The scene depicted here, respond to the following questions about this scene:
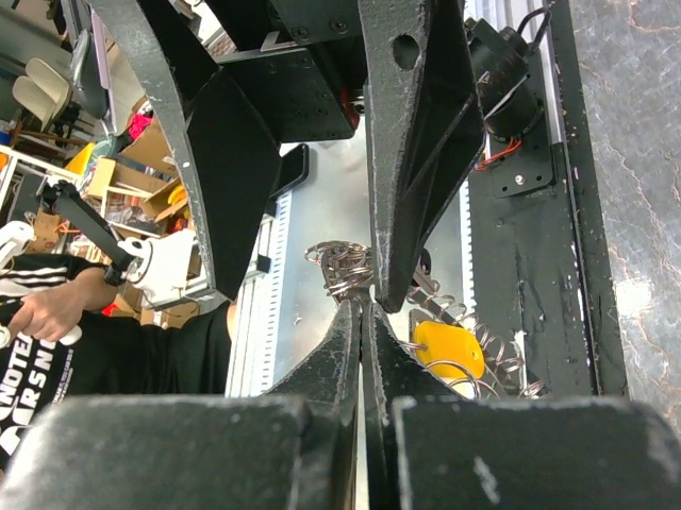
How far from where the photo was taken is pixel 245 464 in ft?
0.10

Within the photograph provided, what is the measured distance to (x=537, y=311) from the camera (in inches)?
17.86

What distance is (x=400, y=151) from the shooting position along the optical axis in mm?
131

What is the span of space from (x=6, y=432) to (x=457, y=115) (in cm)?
99.1

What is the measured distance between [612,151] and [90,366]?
975 millimetres

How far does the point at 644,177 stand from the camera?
42.0cm

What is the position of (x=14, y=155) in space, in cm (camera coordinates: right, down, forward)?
(-214.5, -65.6, 313.1)

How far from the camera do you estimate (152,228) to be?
3074mm

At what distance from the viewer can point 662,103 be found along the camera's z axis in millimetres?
427

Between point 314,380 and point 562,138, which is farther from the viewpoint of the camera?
point 562,138

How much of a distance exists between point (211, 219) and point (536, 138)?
44.3cm

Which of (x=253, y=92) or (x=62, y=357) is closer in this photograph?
(x=253, y=92)

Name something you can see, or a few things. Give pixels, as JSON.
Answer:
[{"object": "yellow tag", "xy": [447, 349]}]

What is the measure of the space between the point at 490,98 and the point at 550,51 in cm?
16.8

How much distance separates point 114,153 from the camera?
3.12m

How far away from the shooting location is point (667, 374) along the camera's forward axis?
1.190ft

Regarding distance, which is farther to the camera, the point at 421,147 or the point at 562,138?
the point at 562,138

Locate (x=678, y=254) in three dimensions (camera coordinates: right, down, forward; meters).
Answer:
(0.296, 0.000, 0.382)
